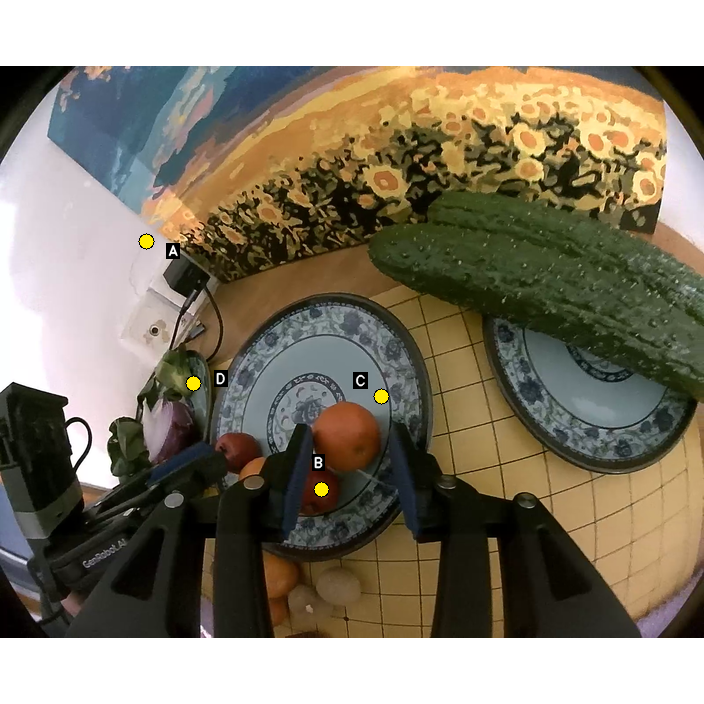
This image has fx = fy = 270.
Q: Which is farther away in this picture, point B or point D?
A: Point D
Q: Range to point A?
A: 25.4 centimetres
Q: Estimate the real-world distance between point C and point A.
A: 35.4 centimetres
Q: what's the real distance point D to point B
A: 22.5 centimetres
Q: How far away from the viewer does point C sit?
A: 15.4 centimetres
